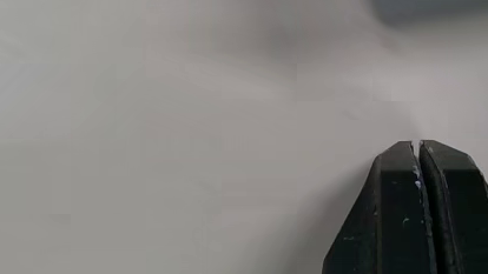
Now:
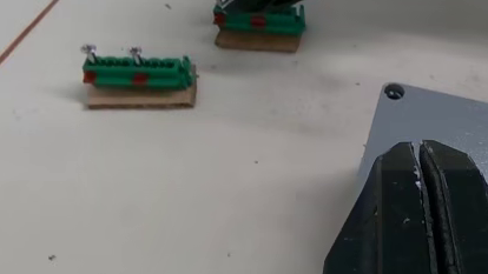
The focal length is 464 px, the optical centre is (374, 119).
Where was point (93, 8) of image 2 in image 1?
out of view
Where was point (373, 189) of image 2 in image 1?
on the gripper
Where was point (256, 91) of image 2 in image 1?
out of view
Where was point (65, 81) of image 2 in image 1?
out of view
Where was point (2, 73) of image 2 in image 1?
out of view
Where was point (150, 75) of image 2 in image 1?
out of view
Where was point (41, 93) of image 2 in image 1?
out of view
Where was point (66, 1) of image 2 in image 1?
out of view
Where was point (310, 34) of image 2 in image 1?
out of view
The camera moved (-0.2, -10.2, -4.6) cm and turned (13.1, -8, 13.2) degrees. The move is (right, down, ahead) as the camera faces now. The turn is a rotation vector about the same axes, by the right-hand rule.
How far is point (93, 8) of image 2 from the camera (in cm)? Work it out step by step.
Match in image 1: out of view, so can't triangulate
Estimated depth ~ 26.1 cm
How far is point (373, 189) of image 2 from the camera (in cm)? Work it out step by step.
Match in image 1: it moves with the camera, so can't triangulate
Estimated depth ~ 7.7 cm
